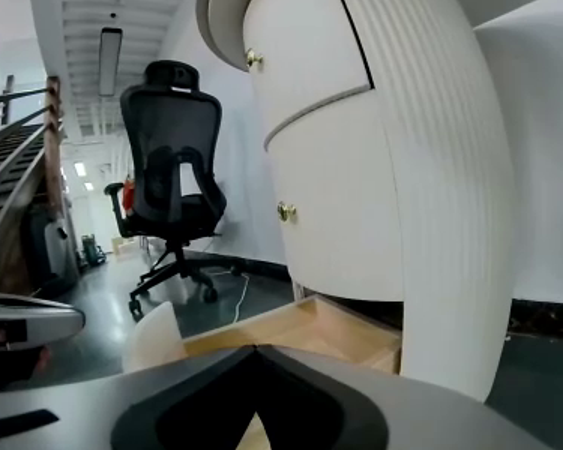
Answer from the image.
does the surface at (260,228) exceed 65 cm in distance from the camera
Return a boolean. True
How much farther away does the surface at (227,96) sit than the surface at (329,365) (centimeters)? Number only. 111.2
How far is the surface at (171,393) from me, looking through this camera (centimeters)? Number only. 5.8
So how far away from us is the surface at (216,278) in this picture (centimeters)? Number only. 130.3
